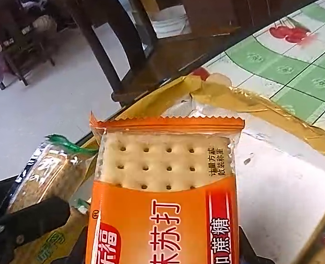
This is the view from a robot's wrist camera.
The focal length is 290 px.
- how far the orange pack located at (162,257) from the point at (3,86)
[cm] Leave out the unit.
= 357
- whats closer to the camera the point at (77,99) or the point at (58,10)
= point at (77,99)
- How far off is the orange pack located at (162,257) from whoever took this picture? [cm] Leave out the unit.
= 9
- how far away is the point at (158,206) from the camera in this shot
[cm] Leave out the unit.
= 10
- Tell me the distance from the viewpoint to the point at (215,21). [cm] Leave out the unit.
= 151
